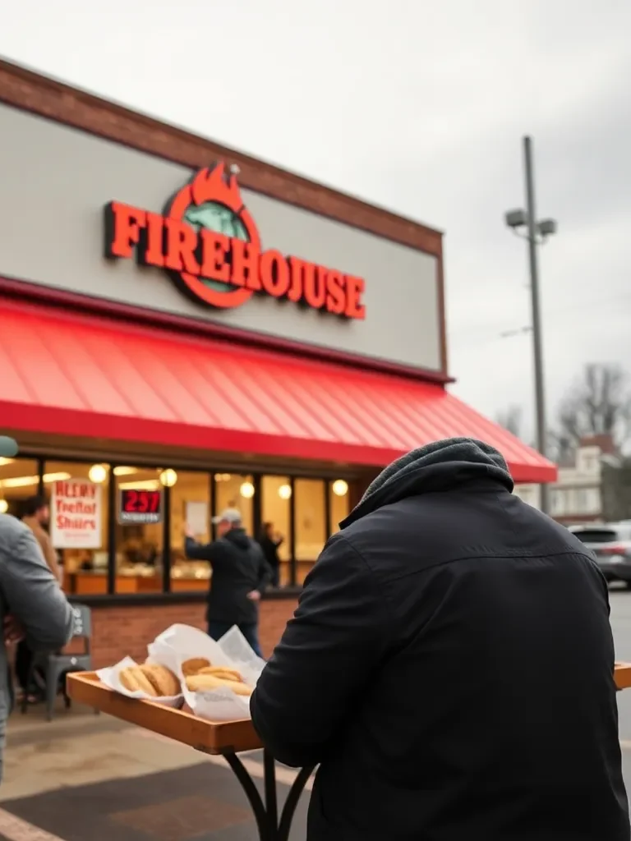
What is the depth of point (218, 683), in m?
3.107
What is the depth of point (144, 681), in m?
3.299
